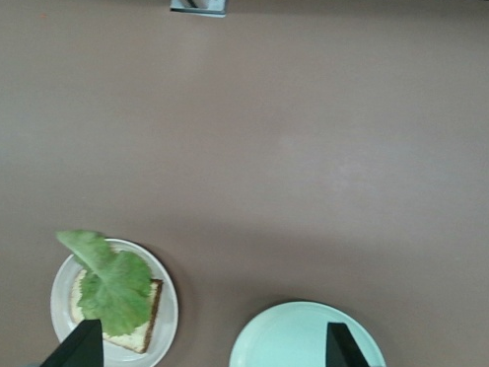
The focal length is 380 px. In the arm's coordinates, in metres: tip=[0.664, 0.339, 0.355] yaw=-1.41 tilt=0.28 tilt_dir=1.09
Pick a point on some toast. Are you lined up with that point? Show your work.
Toast: pixel (136, 341)
Spot straight below the gripper: (293, 250)
Error right in the image ≈ -0.225 m
Error up in the image ≈ -0.132 m
Image right, in the arm's axes = (cos(yaw), sin(yaw)) = (cos(-1.41), sin(-1.41)) = (0.160, -0.987)
Image up, in the arm's axes = (-sin(yaw), cos(yaw)) = (0.987, 0.160)
Move = error right × image right + error up × image up = -0.225 × (0.160, -0.987) + (-0.132) × (0.987, 0.160) = (-0.166, 0.201) m
Goal = tip + move = (0.664, 0.339) + (-0.166, 0.201) = (0.498, 0.540) m
Distance to move = √((-0.166)² + 0.201²) = 0.261 m
Lined up (within 0.02 m)? 0.261 ≥ 0.02, so no
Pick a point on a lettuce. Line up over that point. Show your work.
Lettuce: pixel (116, 280)
Spot straight below the gripper: (293, 250)
Error right in the image ≈ -0.245 m
Error up in the image ≈ -0.041 m
Image right, in the arm's axes = (cos(yaw), sin(yaw)) = (cos(-1.41), sin(-1.41)) = (0.160, -0.987)
Image up, in the arm's axes = (-sin(yaw), cos(yaw)) = (0.987, 0.160)
Move = error right × image right + error up × image up = -0.245 × (0.160, -0.987) + (-0.041) × (0.987, 0.160) = (-0.080, 0.235) m
Goal = tip + move = (0.664, 0.339) + (-0.080, 0.235) = (0.584, 0.574) m
Distance to move = √((-0.080)² + 0.235²) = 0.248 m
Already lined up (within 0.02 m)? 0.248 ≥ 0.02, so no
